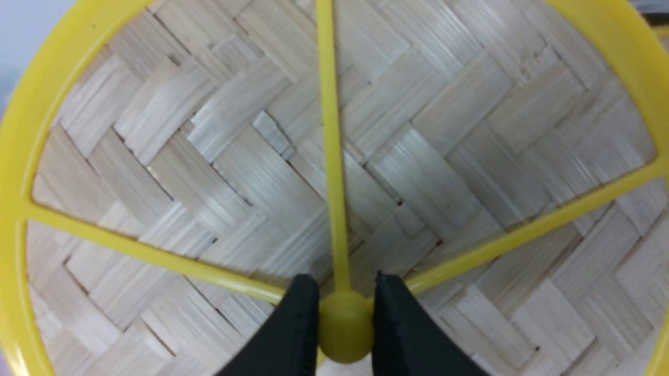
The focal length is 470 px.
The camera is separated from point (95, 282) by 0.129 m.
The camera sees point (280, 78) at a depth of 0.124 m.
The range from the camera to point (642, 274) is 0.128 m.
